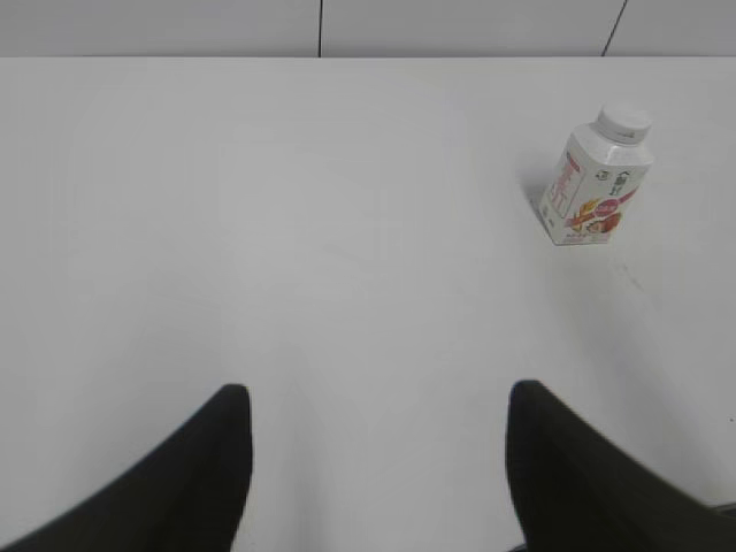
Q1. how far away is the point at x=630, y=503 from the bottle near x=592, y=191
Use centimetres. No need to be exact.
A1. 42 centimetres.

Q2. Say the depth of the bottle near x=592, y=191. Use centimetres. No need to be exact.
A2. 46 centimetres.

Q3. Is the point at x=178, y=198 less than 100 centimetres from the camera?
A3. Yes.

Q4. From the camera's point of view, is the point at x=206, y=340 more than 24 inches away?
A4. No.

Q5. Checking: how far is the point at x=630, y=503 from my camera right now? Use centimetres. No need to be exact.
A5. 7 centimetres.

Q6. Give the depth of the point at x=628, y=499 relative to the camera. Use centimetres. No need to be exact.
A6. 7 centimetres.

